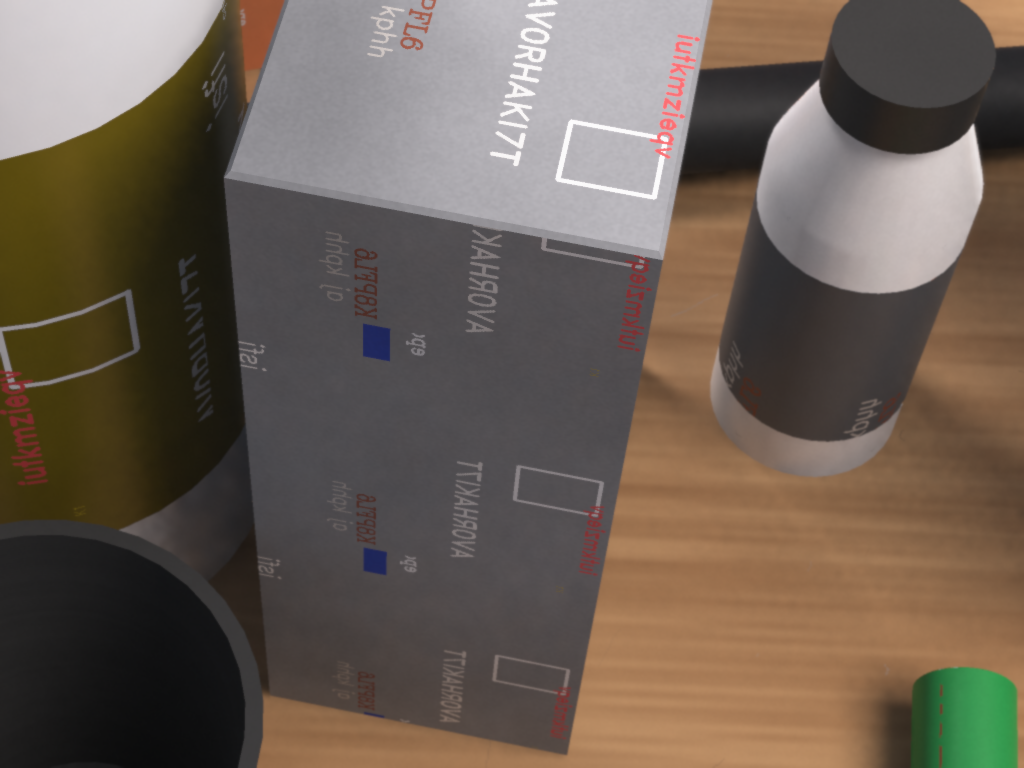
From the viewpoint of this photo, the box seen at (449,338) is 32.0 centimeters away.
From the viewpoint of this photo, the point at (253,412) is 34.8 centimeters away.
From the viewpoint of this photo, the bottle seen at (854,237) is 40.6 centimeters away.
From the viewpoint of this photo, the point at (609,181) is 30.0 centimeters away.
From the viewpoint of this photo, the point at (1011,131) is 51.5 centimeters away.
